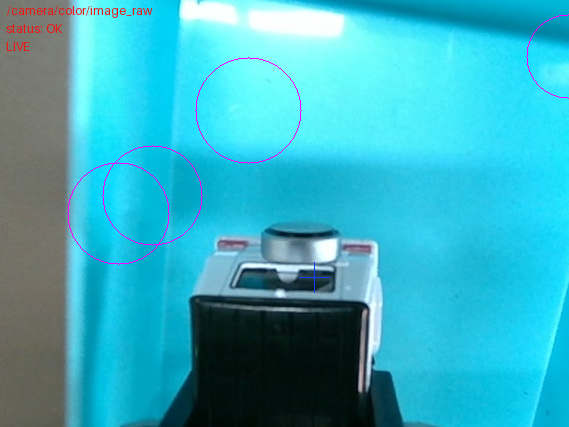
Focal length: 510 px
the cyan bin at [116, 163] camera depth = 17.1 cm
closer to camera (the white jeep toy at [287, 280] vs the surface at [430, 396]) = The white jeep toy at [287, 280]
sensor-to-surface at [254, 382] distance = 12.3 cm
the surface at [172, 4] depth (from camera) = 21.6 cm
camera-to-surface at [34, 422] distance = 27.9 cm
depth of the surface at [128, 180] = 18.4 cm
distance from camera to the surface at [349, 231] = 25.8 cm
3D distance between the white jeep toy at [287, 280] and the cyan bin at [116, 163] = 7.7 cm
